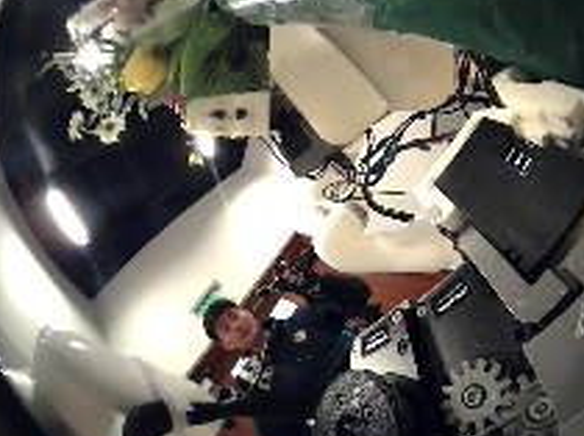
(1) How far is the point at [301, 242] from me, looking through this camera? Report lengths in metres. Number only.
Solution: 2.179
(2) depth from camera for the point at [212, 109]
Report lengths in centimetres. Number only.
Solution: 12.7
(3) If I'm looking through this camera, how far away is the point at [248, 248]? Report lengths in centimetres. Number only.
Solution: 215.4
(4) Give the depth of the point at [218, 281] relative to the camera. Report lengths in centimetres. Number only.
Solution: 186.8
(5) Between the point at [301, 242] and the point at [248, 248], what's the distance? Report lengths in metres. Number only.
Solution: 0.530
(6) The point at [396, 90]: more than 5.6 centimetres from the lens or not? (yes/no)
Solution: Yes.
